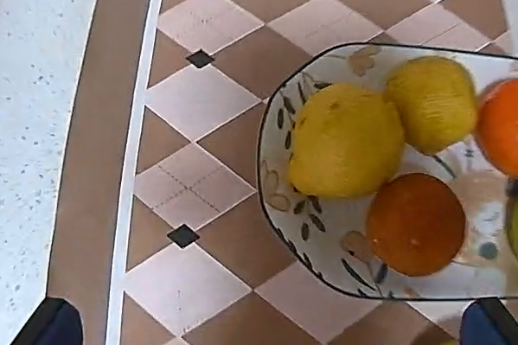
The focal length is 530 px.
1. Which border of the image, right or left, is nearer to the yellow lemon-like fruit at (348, 134)?
A) right
B) left
A
2. Suppose the yellow lemon-like fruit at (348, 134) gets bumped leftward in the photo. Does that move it toward the centre?
A) yes
B) no
A
